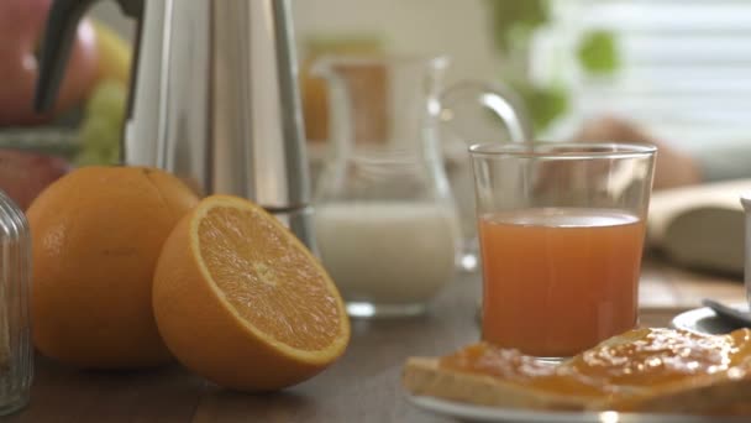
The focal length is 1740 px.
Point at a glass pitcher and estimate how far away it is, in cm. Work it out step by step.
Position in the image: (390, 181)
Opposite edges: (383, 314), (398, 57)
Size in the image = sqrt((398 - 383)**2 + (314 - 57)**2) = 257 px
Physical size ~ 12.9 cm
Distance = focal length * physical size / size in the image = 1740 * 12.9 / 257 = 87.3 cm
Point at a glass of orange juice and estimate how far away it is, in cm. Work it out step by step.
Position in the image: (561, 241)
Opposite edges: (546, 355), (573, 145)
Size in the image = sqrt((573 - 546)**2 + (355 - 145)**2) = 212 px
Physical size ~ 8.4 cm
Distance = focal length * physical size / size in the image = 1740 * 8.4 / 212 = 68.9 cm
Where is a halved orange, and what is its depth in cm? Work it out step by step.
Position in the image: (245, 299)
Opposite edges: (173, 230), (321, 369)
Size in the image = sqrt((321 - 173)**2 + (369 - 230)**2) = 203 px
Physical size ~ 7.9 cm
Distance = focal length * physical size / size in the image = 1740 * 7.9 / 203 = 67.7 cm
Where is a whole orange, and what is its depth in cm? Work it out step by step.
Position in the image: (101, 264)
Opposite edges: (84, 365), (119, 167)
Size in the image = sqrt((119 - 84)**2 + (365 - 167)**2) = 201 px
Physical size ~ 8.2 cm
Distance = focal length * physical size / size in the image = 1740 * 8.2 / 201 = 71.0 cm
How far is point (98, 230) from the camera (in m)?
0.71
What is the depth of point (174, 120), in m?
0.80
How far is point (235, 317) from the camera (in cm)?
66.4
